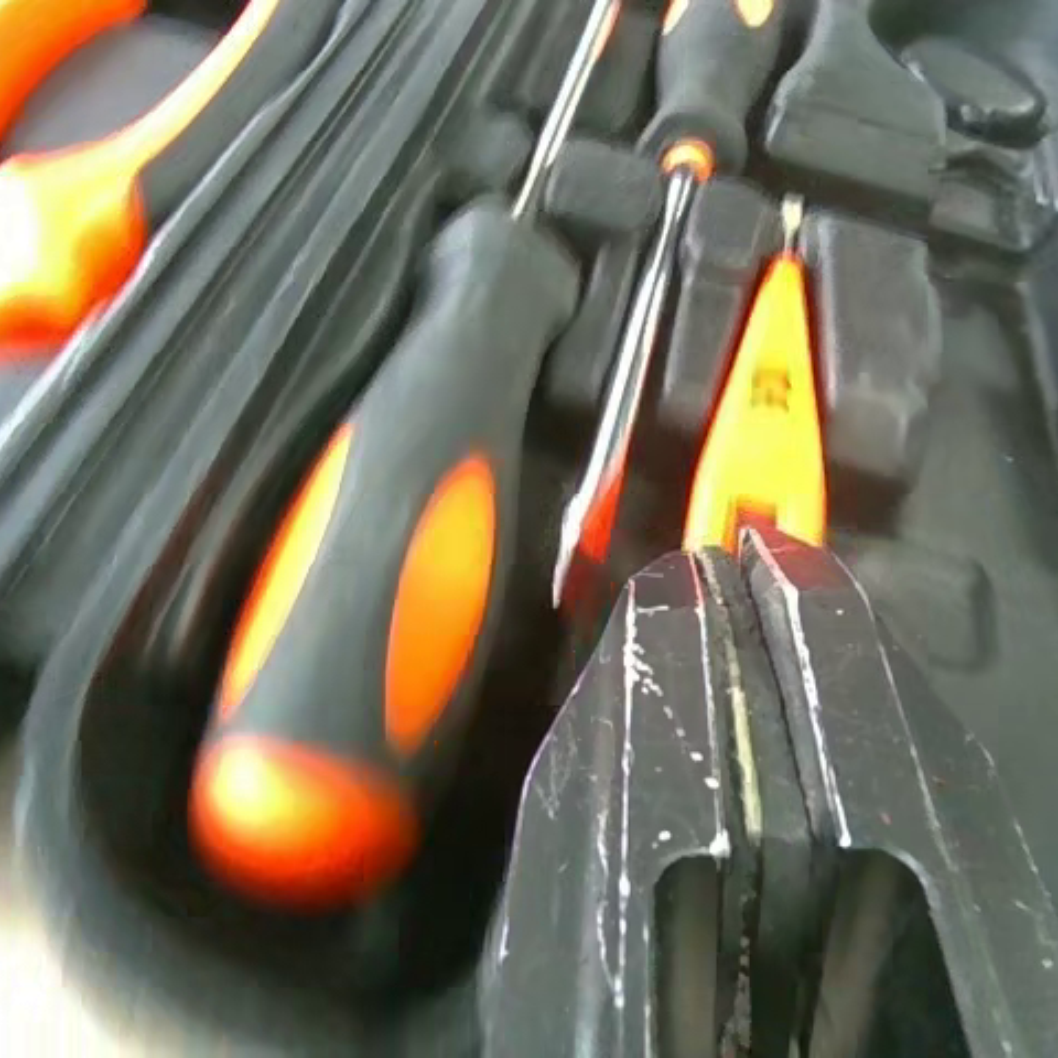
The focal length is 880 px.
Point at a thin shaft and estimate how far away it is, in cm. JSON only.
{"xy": [560, 137], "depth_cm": 14.8}
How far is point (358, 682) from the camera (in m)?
0.081
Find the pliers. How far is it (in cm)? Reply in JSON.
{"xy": [45, 236], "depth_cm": 10.4}
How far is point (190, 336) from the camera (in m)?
0.100
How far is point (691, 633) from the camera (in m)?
0.070
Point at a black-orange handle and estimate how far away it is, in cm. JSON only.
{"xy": [364, 633], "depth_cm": 8.3}
